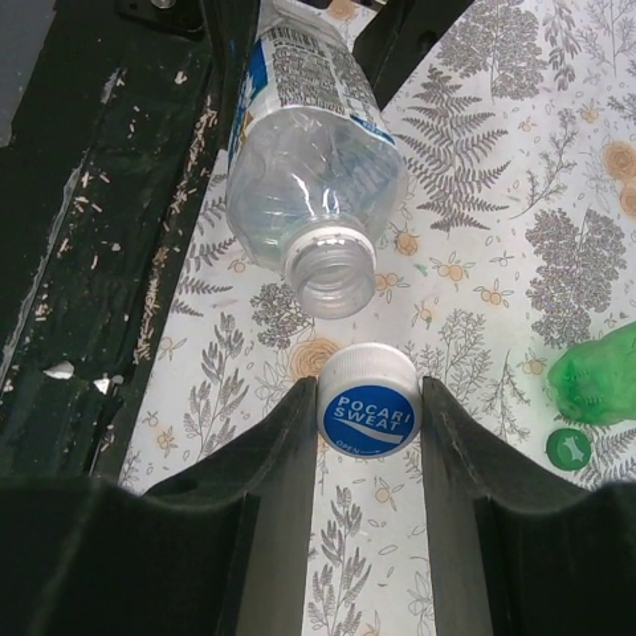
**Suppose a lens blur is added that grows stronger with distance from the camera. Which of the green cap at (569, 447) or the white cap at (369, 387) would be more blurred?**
the green cap

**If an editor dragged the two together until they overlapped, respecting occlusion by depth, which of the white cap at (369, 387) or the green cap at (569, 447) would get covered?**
the green cap

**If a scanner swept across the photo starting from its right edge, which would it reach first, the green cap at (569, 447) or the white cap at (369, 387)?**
the green cap

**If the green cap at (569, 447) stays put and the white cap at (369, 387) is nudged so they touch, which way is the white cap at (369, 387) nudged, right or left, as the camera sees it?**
right

